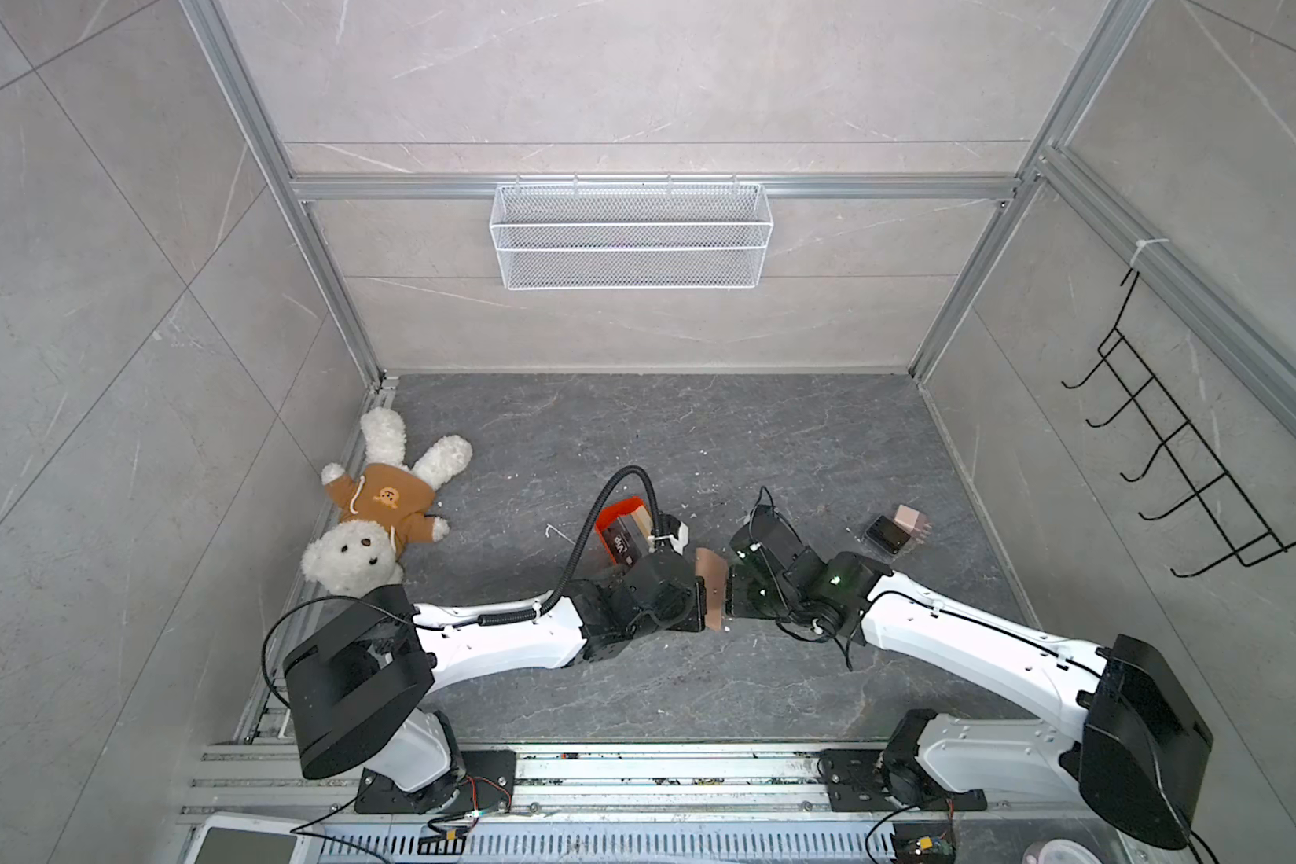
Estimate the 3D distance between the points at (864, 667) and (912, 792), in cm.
21.0
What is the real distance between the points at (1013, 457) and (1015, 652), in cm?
65.7
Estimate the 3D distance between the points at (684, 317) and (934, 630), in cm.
78.1
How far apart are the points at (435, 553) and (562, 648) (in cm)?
47.2
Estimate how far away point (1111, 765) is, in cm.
41.2
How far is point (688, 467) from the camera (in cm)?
108.1
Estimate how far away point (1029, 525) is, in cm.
96.3
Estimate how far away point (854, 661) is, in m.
0.85
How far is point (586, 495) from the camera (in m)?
1.04
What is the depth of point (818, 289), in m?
1.11
